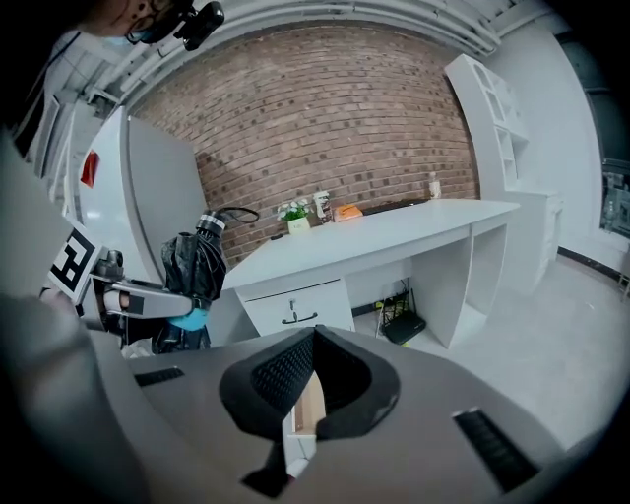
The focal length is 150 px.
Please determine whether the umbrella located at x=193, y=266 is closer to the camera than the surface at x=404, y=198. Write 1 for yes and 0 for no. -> 1
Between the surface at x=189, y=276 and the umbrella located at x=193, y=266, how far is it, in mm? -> 13
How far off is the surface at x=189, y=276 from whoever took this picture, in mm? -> 145
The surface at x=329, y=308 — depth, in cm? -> 42.5
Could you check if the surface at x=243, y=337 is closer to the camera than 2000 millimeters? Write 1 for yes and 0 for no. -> 1
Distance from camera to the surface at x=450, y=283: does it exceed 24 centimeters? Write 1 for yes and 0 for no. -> 1
